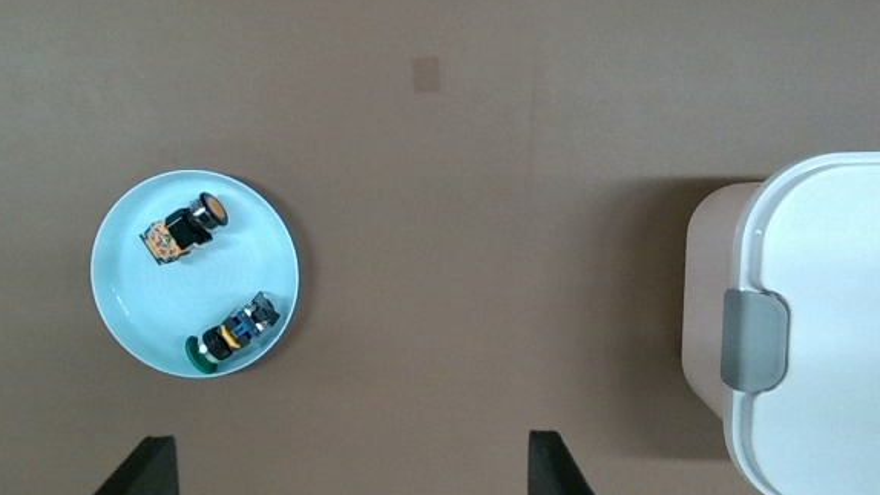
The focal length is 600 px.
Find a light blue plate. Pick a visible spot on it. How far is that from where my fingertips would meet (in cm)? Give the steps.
Where the fingertips would meet: pixel (356, 444), depth ≈ 16.4 cm
Light blue plate: pixel (152, 304), depth ≈ 54.4 cm
Ahead = object depth − fingertip depth = 54.4 − 16.4 = 38.0 cm
Right of the fingertips ≈ -21.1 cm
Down from the fingertips ≈ 1.5 cm
Straight-line distance = √(ahead² + right² + down²) = √(38.0² + (-21.1)² + 1.5²) = 43.5 cm
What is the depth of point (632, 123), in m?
0.515
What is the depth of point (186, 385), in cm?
54.9
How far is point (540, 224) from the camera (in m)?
0.525
